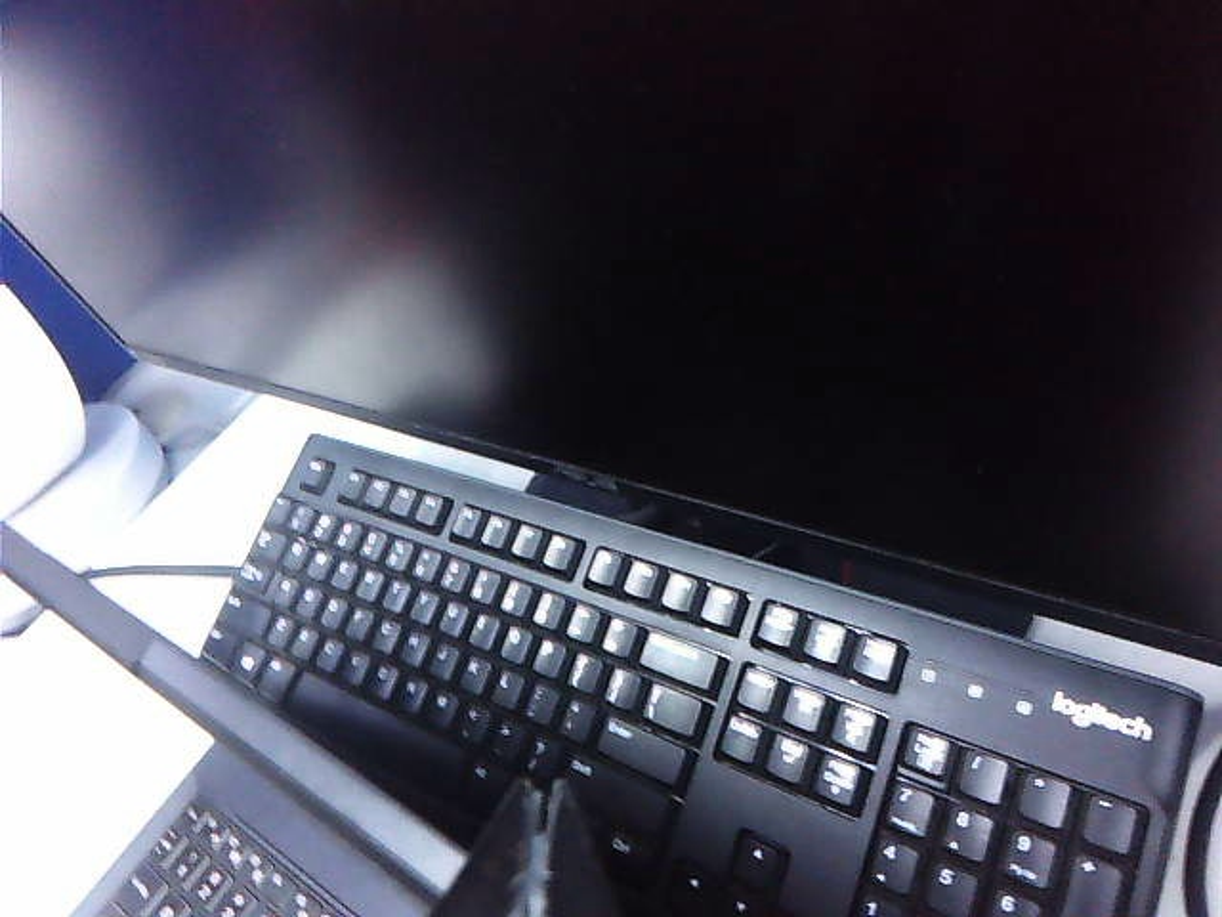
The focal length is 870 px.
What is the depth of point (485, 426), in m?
0.329
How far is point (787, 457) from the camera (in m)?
0.243
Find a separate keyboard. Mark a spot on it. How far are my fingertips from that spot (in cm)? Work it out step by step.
Where the fingertips would meet: at (540, 794), depth: about 9.6 cm
Separate keyboard: at (709, 671), depth: about 34.8 cm
Forward = object depth - fingertip depth = 34.8 - 9.6 = 25.2 cm
Right of the fingertips: about 4.4 cm
Down from the fingertips: about 4.9 cm
Total distance = sqrt(forward^2 + right^2 + down^2) = sqrt(25.2^2 + 4.4^2 + 4.9^2) = 26.0 cm
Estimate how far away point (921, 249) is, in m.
0.164
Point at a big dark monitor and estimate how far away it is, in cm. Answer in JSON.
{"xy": [724, 249], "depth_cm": 19.0}
